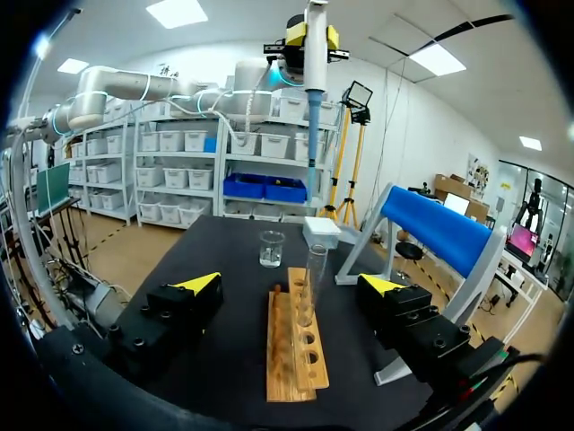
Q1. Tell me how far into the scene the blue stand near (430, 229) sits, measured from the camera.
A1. 0.24 meters, roughly.

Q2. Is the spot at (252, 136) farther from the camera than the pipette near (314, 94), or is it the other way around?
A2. The spot at (252, 136) lies farther out.

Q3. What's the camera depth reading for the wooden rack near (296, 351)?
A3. I'd say 0.18 meters.

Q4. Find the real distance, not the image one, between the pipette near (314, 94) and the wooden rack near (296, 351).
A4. Around 0.29 meters.

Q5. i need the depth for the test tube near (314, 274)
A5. Around 0.20 meters.

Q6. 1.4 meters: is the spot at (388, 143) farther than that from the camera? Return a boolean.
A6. True

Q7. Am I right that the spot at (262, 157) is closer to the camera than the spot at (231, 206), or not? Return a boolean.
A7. True

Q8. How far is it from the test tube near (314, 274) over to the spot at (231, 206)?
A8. Roughly 2.08 meters in a straight line.

